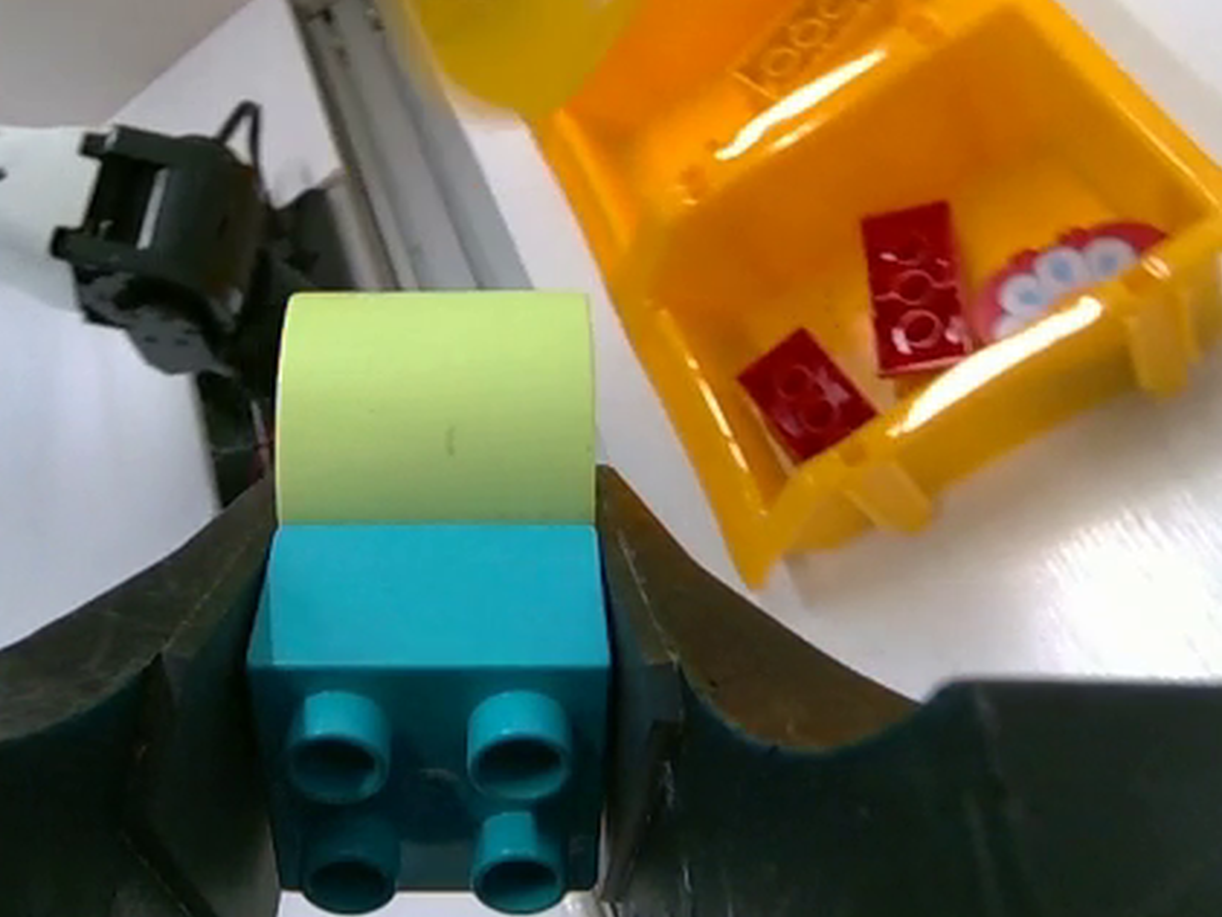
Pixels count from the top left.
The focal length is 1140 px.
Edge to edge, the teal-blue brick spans 1.2 inches.
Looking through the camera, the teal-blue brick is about 3.8 inches away.
